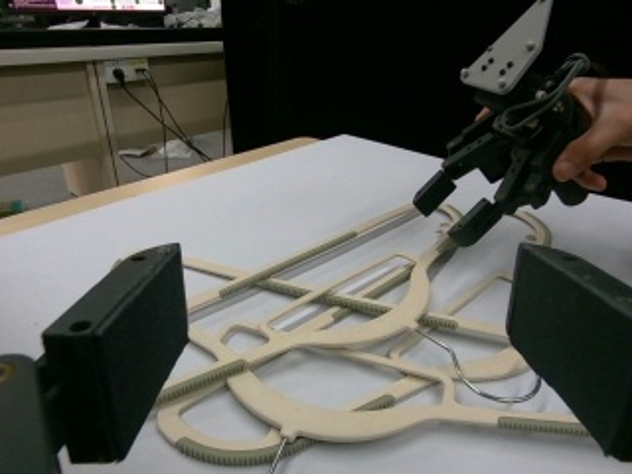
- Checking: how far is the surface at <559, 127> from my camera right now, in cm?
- 31.7 centimetres
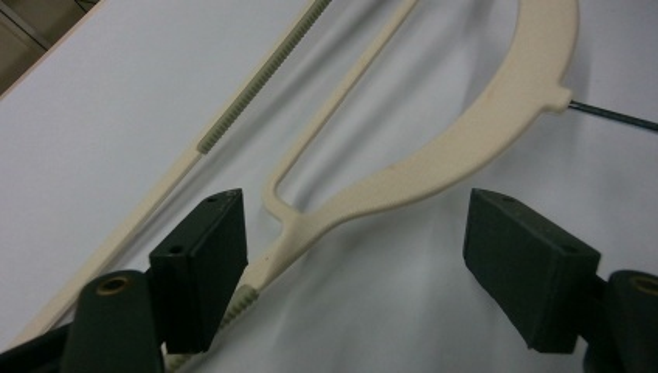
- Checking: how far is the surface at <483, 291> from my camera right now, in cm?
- 10.3 centimetres
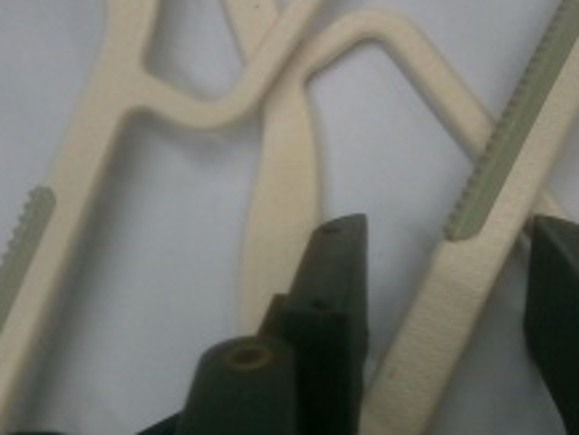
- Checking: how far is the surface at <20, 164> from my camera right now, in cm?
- 13.9 centimetres
